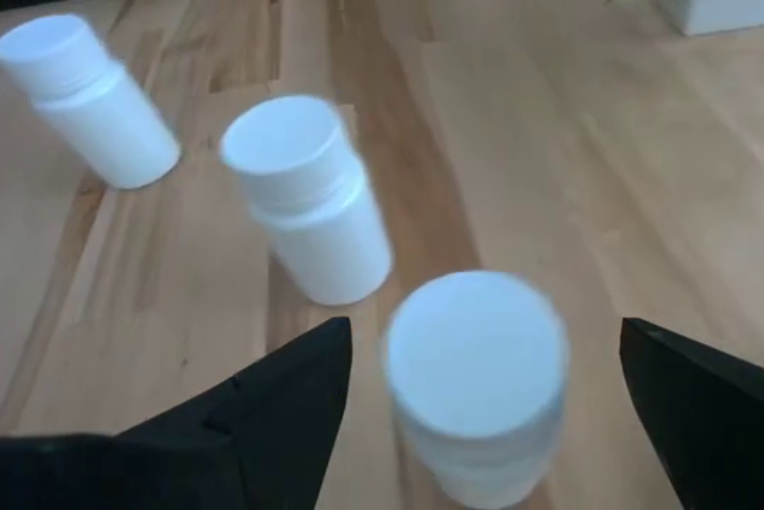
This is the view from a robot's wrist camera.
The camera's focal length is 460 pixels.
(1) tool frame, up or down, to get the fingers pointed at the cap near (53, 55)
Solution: Up
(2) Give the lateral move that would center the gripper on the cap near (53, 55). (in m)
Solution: Left by 0.173 m
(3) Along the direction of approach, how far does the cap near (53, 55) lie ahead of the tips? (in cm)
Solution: 10.6 cm
